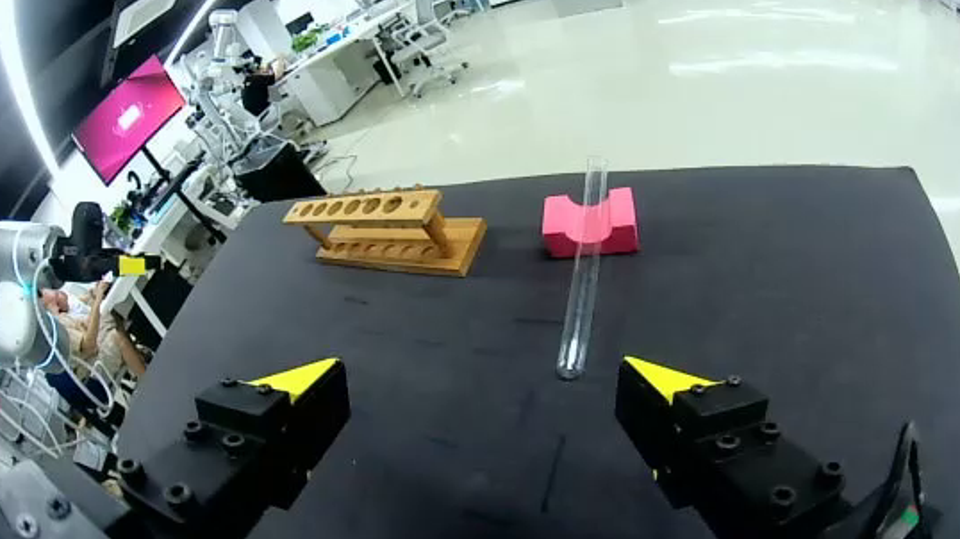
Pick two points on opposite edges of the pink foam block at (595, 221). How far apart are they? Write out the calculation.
Real size ≈ 7.7 cm
Endpoints: (544, 226), (634, 219)
Size in pixels = √((634 - 544)² + (226 - 219)²) = 90 px
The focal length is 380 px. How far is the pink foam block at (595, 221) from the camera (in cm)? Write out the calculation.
Depth = focal length · real size / size in pixels = 380 · 7.7 / 90 = 32.5 cm
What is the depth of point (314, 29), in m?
3.741
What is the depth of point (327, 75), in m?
3.430
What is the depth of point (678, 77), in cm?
197.6
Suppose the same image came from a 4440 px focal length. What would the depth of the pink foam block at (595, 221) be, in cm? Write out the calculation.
Depth = focal length · real size / size in pixels = 4440 · 7.7 / 90 = 379.9 cm
